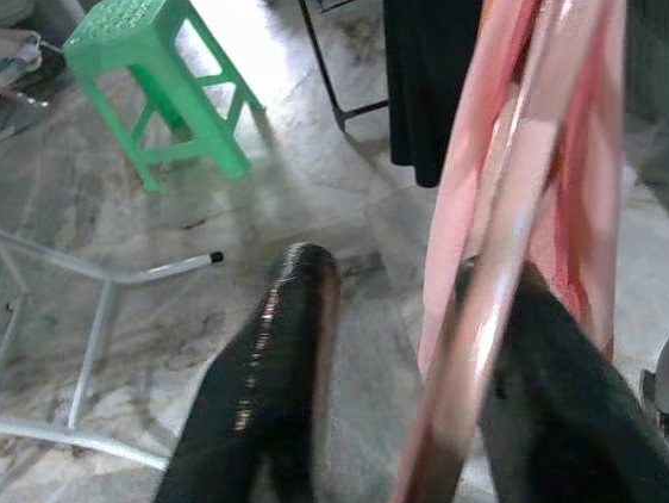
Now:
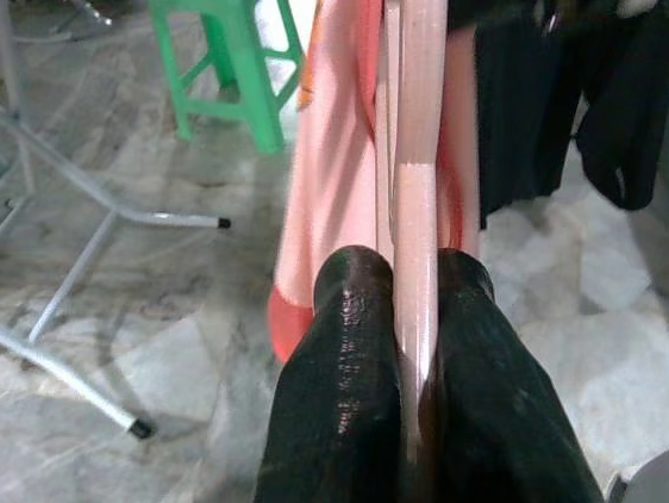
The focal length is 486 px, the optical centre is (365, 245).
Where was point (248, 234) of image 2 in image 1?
[242, 260]
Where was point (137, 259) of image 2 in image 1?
[146, 318]
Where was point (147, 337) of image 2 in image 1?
[180, 388]
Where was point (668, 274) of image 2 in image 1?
[652, 163]
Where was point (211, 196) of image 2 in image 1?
[196, 235]
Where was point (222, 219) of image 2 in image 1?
[213, 254]
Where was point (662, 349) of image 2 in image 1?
[668, 236]
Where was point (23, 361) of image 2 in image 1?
[72, 449]
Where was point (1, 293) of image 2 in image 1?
[31, 393]
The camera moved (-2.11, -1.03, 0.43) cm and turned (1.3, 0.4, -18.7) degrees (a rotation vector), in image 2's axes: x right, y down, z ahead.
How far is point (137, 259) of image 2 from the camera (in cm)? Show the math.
Same point in image 1: (146, 318)
Lens distortion: small
Corrected for the turn = (146, 318) rotated by (-1.3, -0.4, 18.7) degrees = (128, 254)
Disparity in x = 128 - 137 = -9 px, too small to triangulate
Depth by eye ≈ 109.3 cm
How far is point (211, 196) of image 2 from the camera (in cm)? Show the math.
Same point in image 1: (196, 235)
Lens distortion: small
Corrected for the turn = (196, 235) rotated by (-1.3, -0.4, 18.7) degrees = (203, 192)
Disparity in x = 203 - 211 = -8 px, too small to triangulate
Depth by eye ≈ 122.0 cm
